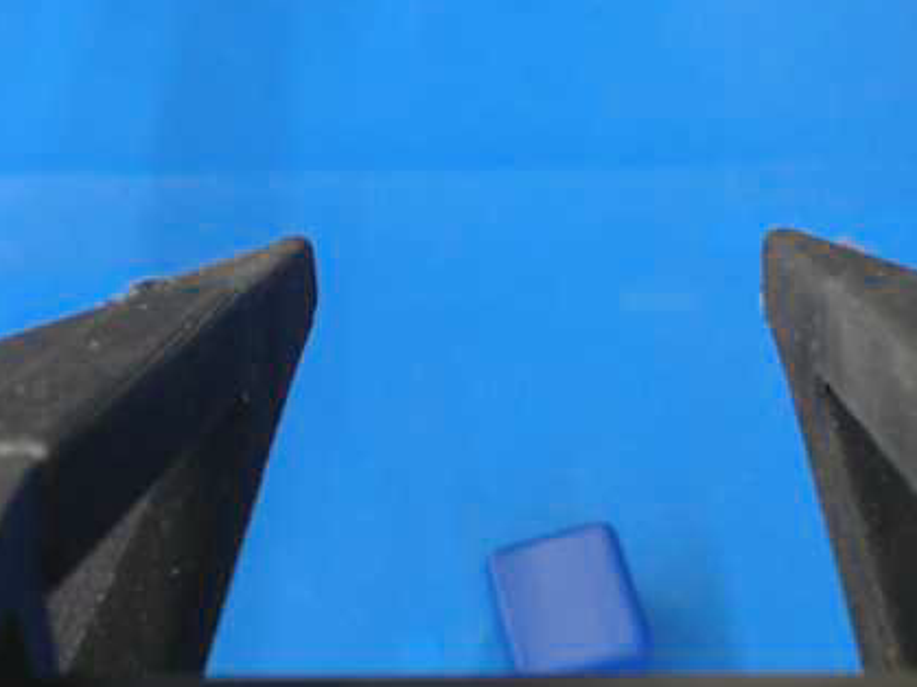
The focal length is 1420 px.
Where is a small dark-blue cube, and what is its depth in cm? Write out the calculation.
Position in the image: (572, 609)
Endpoints: (502, 625), (636, 592)
Apparent size = √((636 − 502)² + (625 − 592)²) = 138 px
Real size ≈ 3.8 cm
Depth = focal length × real size / apparent size = 1420 × 3.8 / 138 = 39.1 cm
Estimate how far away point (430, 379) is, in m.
0.49
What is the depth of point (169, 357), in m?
0.11
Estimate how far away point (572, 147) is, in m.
0.56
